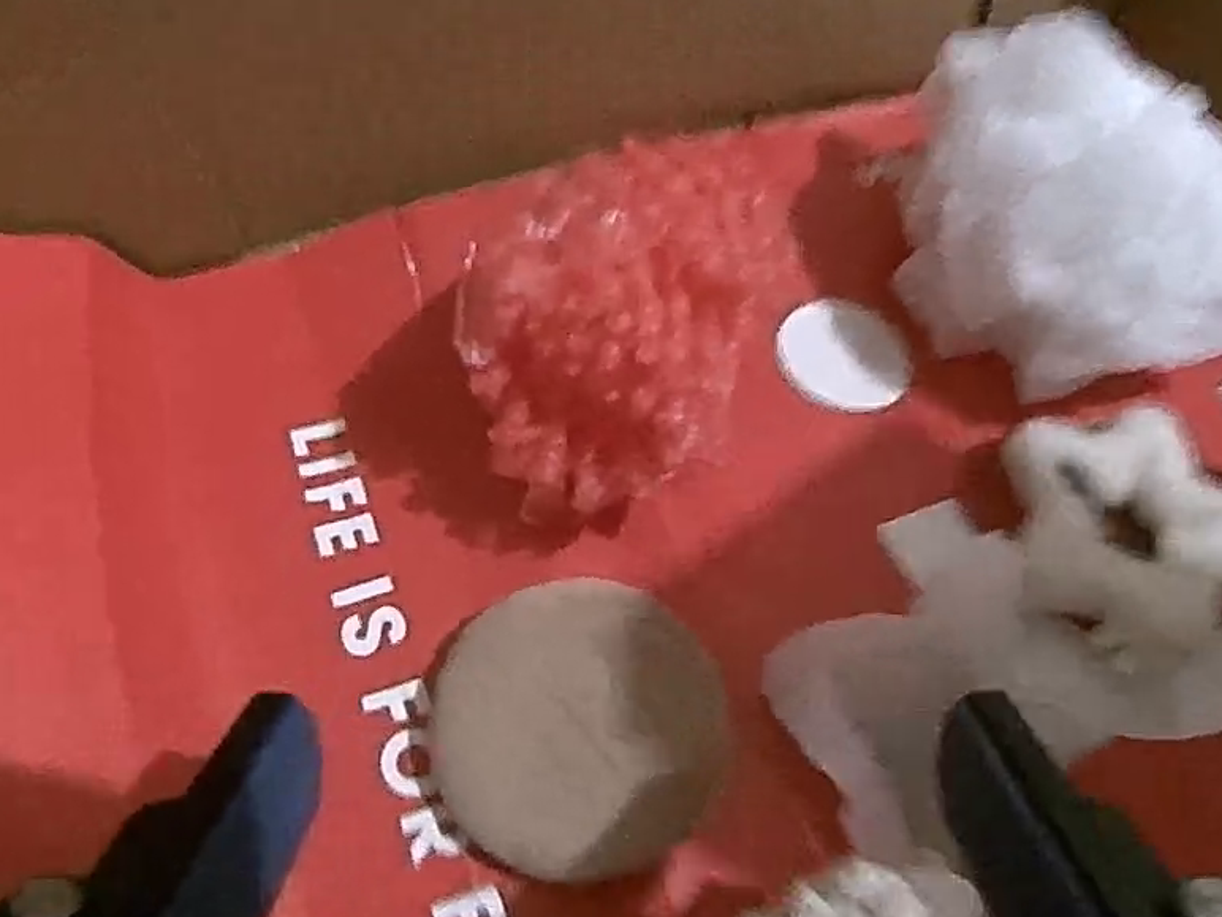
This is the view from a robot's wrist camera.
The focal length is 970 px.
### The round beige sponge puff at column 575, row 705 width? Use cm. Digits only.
5.4

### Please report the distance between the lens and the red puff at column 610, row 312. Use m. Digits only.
0.163

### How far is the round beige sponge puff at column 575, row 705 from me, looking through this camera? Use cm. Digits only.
17.1

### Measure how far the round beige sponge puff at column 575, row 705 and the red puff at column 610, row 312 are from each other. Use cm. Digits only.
7.0

